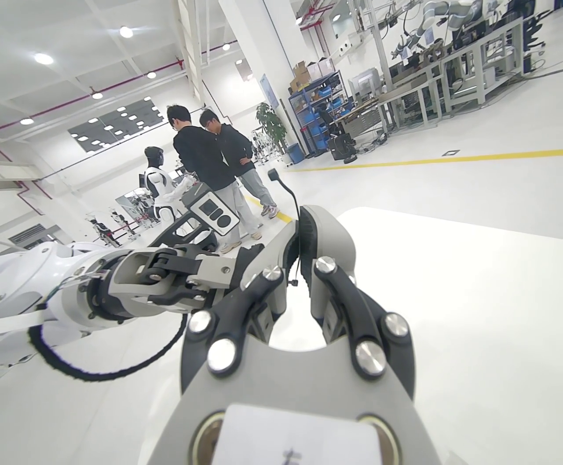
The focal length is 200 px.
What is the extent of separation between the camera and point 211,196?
24.4cm

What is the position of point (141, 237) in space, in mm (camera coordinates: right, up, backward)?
(-3641, -450, -4527)

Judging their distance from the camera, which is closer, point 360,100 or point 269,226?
point 269,226

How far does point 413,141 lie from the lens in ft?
9.629

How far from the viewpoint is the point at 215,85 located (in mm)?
5862

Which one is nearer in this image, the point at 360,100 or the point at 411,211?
the point at 411,211

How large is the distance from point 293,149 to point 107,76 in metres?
5.015

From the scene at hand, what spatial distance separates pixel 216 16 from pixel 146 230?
548.2cm

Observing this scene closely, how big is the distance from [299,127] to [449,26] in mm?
3200

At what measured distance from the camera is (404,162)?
2.457m

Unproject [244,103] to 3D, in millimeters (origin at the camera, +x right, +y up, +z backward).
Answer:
(-1697, 3574, -6098)

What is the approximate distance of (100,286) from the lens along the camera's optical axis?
16.8cm

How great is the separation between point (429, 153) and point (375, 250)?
250.8cm

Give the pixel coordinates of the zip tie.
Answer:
(284, 189)

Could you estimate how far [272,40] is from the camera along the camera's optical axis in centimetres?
445.9

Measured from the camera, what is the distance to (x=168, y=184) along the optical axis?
92.38 inches

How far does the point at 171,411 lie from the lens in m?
0.281

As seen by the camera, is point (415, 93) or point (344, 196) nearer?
point (344, 196)
